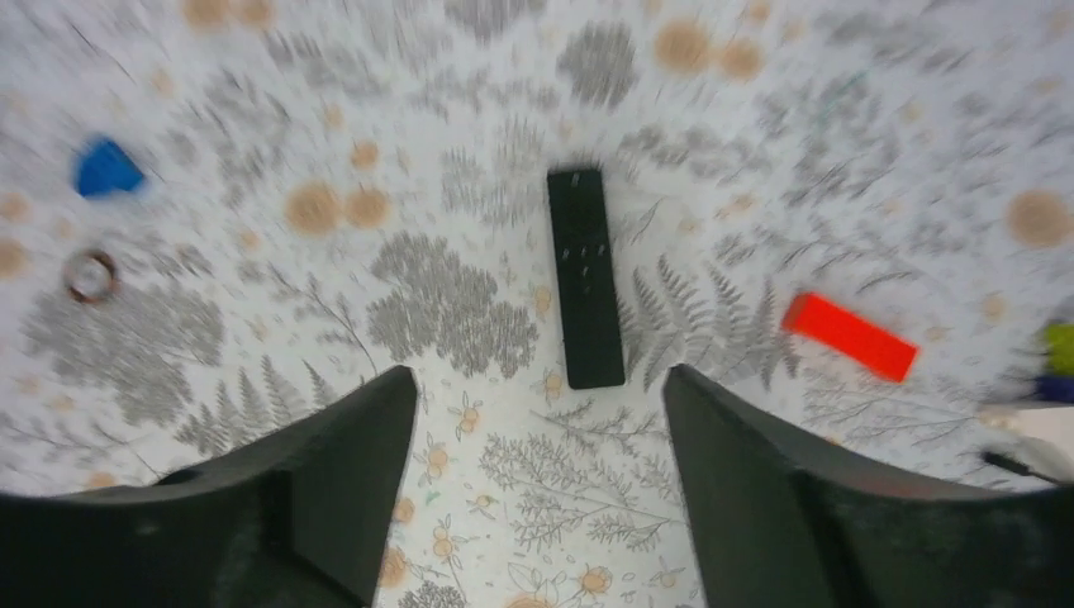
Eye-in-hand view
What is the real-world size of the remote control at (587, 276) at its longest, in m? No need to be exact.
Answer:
0.15m.
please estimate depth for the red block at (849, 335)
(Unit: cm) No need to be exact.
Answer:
34cm.
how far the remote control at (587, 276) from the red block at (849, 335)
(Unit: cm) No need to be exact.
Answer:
17cm.
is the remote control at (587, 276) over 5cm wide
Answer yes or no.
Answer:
No.
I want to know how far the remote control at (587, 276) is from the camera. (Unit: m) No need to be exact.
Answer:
0.36m.
